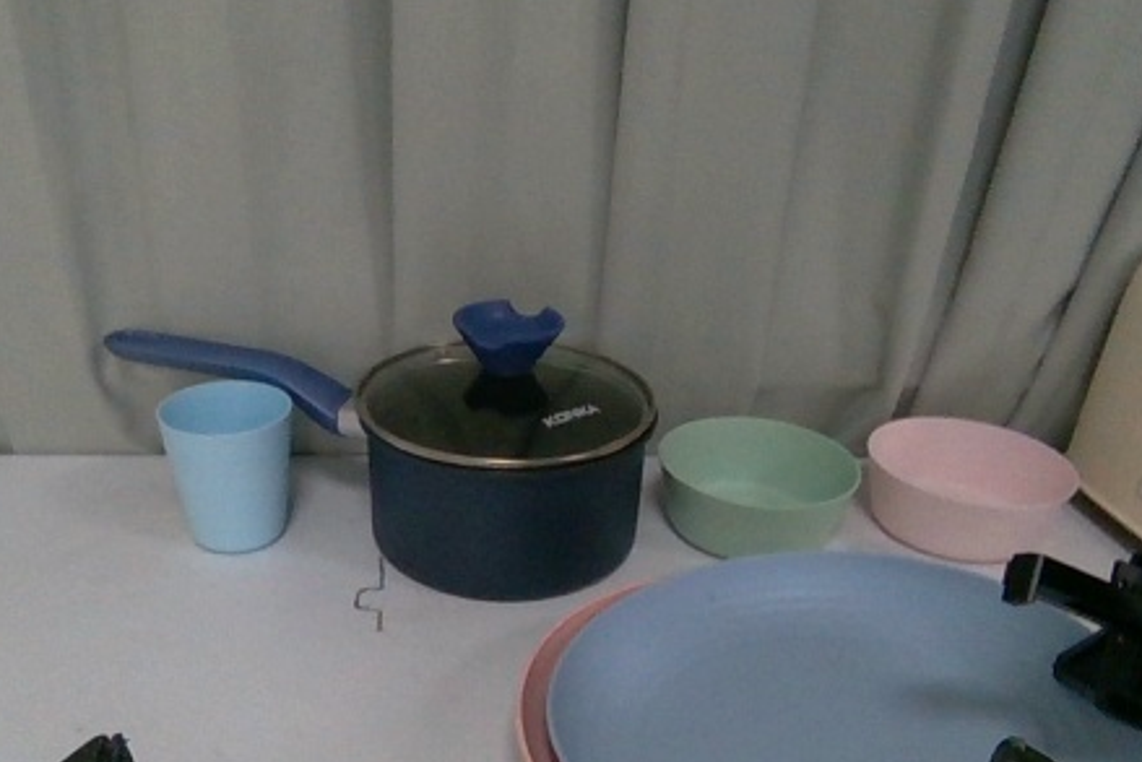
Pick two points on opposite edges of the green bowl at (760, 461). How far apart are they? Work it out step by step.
Real size ≈ 11.1 cm
Edge pixels: (664, 486), (857, 486)
Apparent size = 857 - 664 = 193 px
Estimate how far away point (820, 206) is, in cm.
61.9
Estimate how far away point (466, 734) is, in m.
0.480
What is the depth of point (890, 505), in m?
0.628
